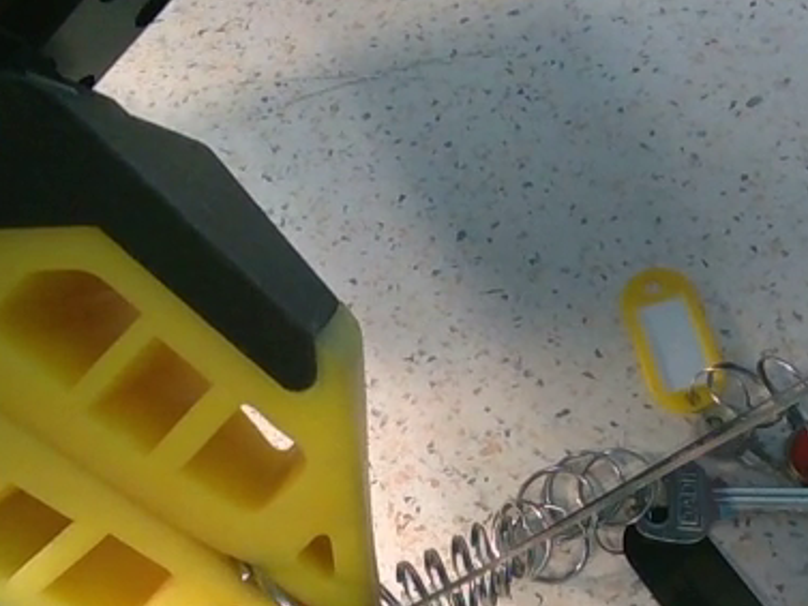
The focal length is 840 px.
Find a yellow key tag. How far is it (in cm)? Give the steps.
Location: (665, 311)
Edges: (638, 351), (709, 327)
Span in the image = √((709 - 638)² + (351 - 327)²) = 75 px
Actual span ≈ 2.2 cm
Distance from the camera = focal length × actual span / span in the image = 840 × 2.2 / 75 = 24.6 cm
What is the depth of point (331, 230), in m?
0.30
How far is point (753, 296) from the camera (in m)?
0.25
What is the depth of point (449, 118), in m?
0.30
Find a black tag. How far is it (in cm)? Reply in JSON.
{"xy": [693, 579], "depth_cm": 22.6}
